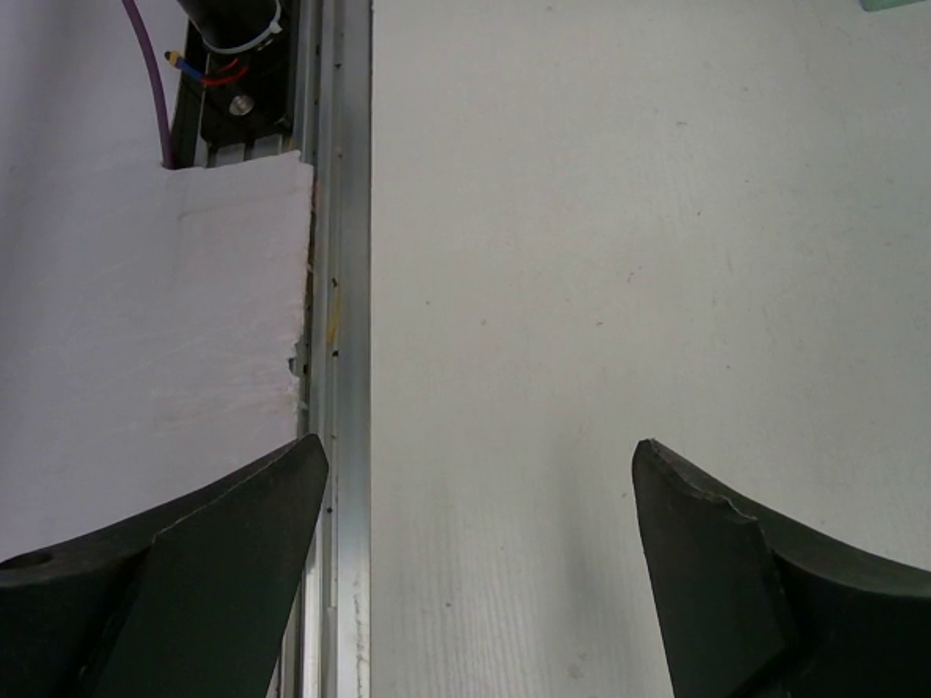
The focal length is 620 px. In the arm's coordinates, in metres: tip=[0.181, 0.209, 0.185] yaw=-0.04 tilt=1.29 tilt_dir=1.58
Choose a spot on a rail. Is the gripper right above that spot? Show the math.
Rail: at (343, 236)
Spot straight below the gripper: (547, 552)
Error right in the picture ≈ -0.131 m
Error up in the picture ≈ 0.207 m
Picture right, in the arm's axes = (cos(yaw), sin(yaw)) = (cos(-0.04), sin(-0.04)) = (0.999, -0.040)
Picture up, in the arm's axes = (-sin(yaw), cos(yaw)) = (0.040, 0.999)
Move = error right × picture right + error up × picture up = -0.131 × (0.999, -0.040) + 0.207 × (0.040, 0.999) = (-0.123, 0.212) m
Target = tip + move = (0.181, 0.209) + (-0.123, 0.212) = (0.058, 0.421) m
Length of the move = √((-0.123)² + 0.212²) = 0.245 m
Lined up (within 0.02 m)? 0.245 ≥ 0.02, so no
